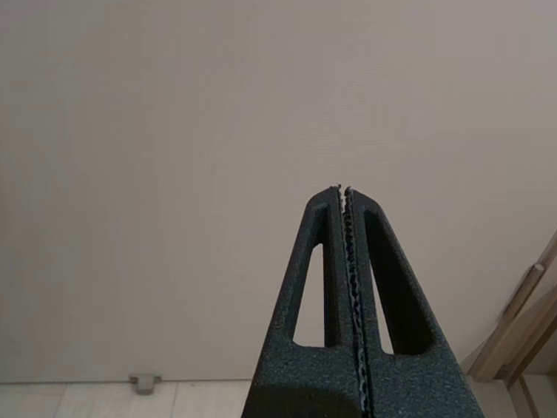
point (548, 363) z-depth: 806 mm
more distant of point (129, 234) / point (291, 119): point (129, 234)
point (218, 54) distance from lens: 477 mm
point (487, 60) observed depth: 483 mm
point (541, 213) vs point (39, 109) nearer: point (39, 109)
